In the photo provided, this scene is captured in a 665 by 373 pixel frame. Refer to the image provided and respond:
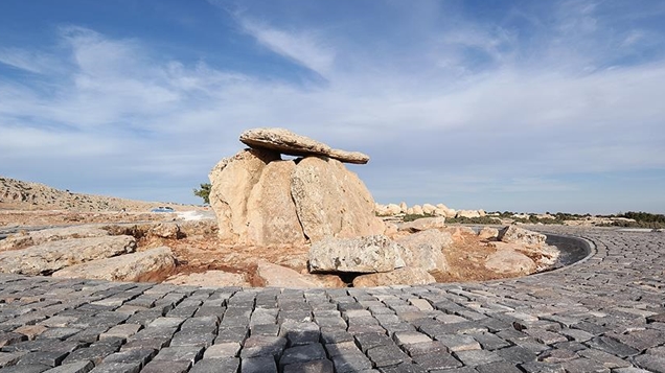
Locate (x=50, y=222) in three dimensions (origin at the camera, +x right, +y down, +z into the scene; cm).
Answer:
(-1347, 171, 1813)

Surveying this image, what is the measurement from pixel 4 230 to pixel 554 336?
59.1 ft

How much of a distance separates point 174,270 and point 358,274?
367cm

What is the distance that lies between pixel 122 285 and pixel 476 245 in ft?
32.3

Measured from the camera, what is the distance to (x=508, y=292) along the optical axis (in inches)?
215

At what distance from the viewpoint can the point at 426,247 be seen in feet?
28.1

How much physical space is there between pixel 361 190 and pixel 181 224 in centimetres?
628

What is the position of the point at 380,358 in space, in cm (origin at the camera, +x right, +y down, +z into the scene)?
(39, 142, 309)

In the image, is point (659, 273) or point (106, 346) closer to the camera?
point (106, 346)

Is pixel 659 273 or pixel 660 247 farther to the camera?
pixel 660 247

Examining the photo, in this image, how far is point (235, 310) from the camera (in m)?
4.45

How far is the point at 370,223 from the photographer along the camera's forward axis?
12403 mm

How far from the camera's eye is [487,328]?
12.4 feet

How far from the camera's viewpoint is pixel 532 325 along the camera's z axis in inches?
151

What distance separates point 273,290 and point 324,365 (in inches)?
105

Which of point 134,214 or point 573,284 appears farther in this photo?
point 134,214

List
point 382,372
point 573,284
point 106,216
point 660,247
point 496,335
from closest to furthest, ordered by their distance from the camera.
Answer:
point 382,372 < point 496,335 < point 573,284 < point 660,247 < point 106,216

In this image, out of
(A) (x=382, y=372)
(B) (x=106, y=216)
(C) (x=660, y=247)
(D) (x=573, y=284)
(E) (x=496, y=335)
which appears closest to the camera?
(A) (x=382, y=372)

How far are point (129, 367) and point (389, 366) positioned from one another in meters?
2.01

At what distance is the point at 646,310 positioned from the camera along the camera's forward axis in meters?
4.33

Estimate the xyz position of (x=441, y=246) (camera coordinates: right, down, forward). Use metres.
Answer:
(2.92, 1.60, 10.03)

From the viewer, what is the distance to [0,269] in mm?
6866

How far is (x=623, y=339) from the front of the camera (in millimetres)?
3432
